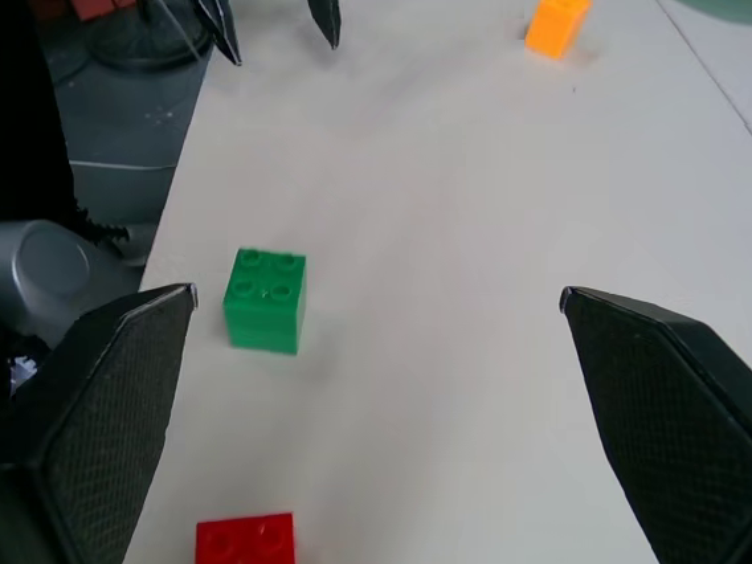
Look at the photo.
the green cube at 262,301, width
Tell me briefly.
About 31 millimetres.
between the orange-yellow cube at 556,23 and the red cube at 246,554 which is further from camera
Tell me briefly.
The orange-yellow cube is further away.
